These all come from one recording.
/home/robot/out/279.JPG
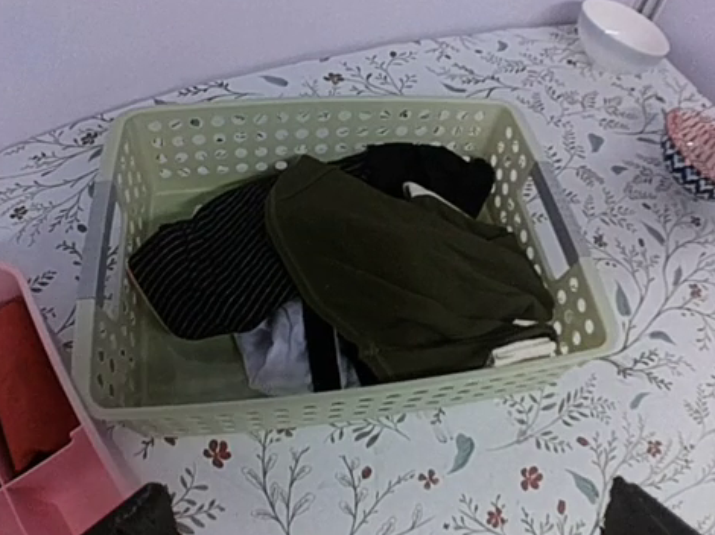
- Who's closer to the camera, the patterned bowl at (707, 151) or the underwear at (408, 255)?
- The underwear
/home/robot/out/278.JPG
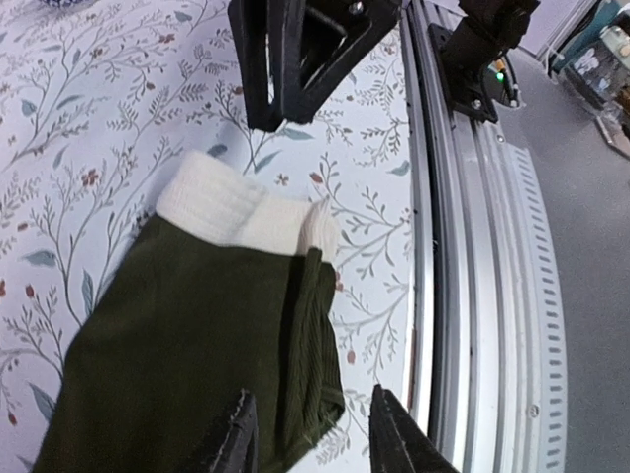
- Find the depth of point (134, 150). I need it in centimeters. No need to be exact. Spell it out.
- Twenty-two centimetres
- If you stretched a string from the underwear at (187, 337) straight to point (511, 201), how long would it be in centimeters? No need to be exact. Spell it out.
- Thirty centimetres
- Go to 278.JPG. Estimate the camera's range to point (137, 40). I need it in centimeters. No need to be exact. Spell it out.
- Twenty-seven centimetres
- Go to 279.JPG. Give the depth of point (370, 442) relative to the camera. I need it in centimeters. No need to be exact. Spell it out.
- Thirty-one centimetres
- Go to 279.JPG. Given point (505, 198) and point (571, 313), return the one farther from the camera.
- Point (505, 198)
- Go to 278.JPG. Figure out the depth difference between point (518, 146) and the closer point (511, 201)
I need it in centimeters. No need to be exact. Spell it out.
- Five centimetres
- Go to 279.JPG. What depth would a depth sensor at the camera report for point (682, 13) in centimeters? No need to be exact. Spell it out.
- Sixty centimetres
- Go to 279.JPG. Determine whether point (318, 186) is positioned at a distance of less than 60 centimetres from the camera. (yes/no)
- Yes
